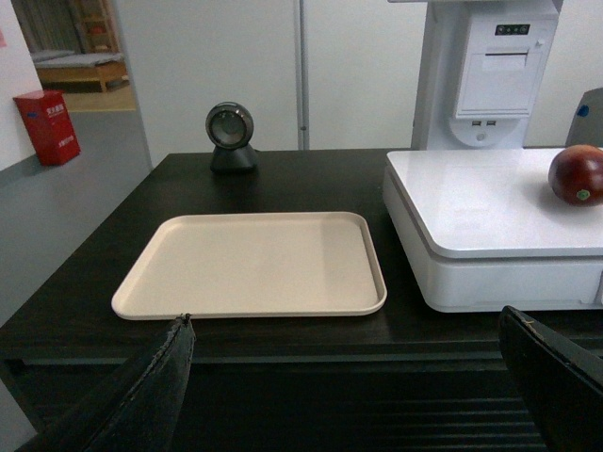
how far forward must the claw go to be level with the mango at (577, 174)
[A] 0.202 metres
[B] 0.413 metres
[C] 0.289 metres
[C]
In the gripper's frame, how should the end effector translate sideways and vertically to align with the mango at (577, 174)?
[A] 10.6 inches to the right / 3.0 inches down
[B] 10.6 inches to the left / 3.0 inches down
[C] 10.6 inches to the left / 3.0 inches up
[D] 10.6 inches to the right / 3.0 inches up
[A]
